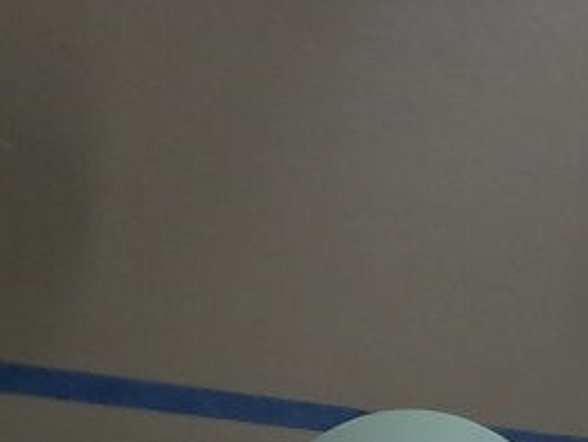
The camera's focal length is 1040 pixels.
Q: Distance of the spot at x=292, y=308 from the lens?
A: 38.5 cm.
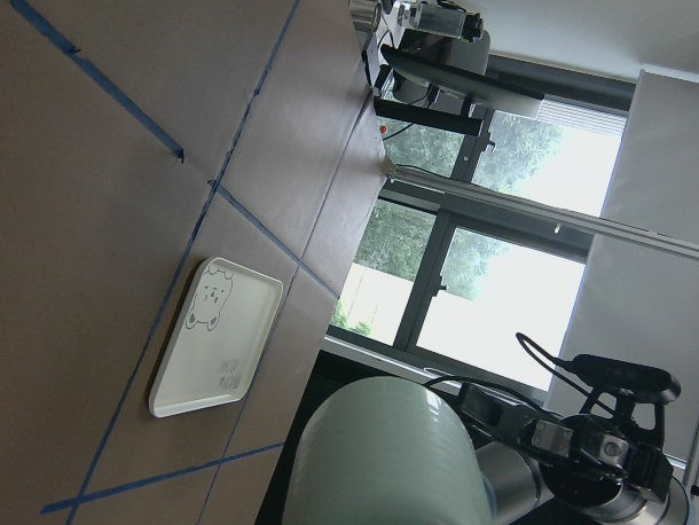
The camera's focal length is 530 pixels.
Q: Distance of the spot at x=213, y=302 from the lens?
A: 75.9 cm.
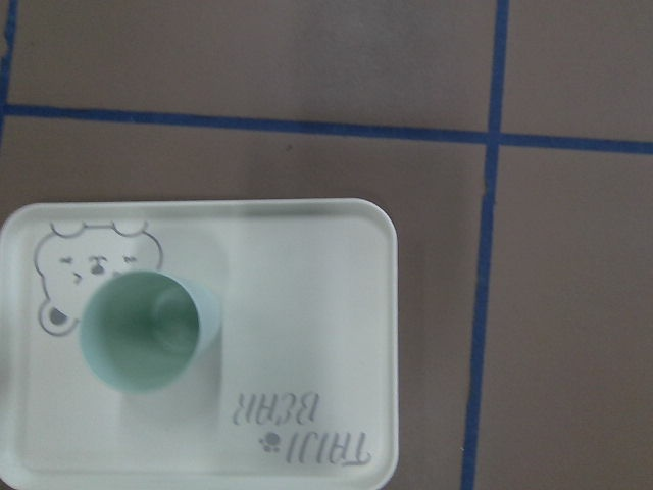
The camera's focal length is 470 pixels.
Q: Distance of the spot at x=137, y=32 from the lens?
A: 36.9 cm.
